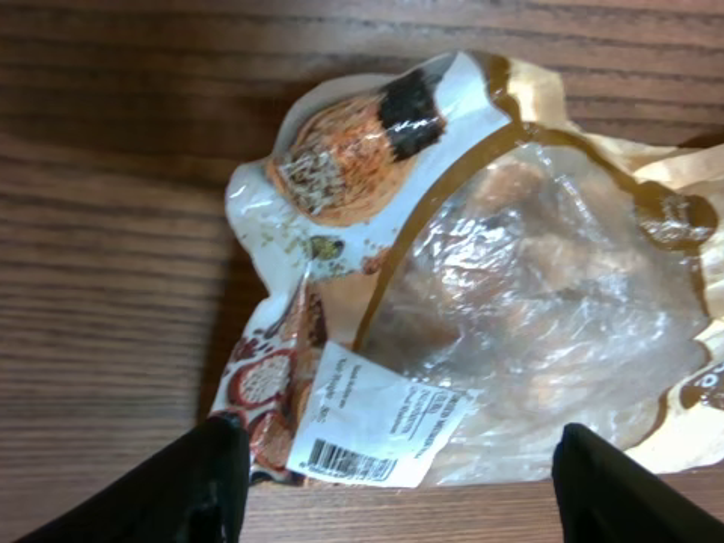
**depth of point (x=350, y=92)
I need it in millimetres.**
111 mm from the camera.

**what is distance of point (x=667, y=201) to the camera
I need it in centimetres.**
14.3 cm.

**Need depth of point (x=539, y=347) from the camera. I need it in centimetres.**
That's 14.8 cm.

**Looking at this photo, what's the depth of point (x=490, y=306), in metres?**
Point (x=490, y=306) sits about 0.138 m away.

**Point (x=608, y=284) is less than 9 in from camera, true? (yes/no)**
yes

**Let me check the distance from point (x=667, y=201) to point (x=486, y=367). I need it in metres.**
Best guess: 0.075 m.

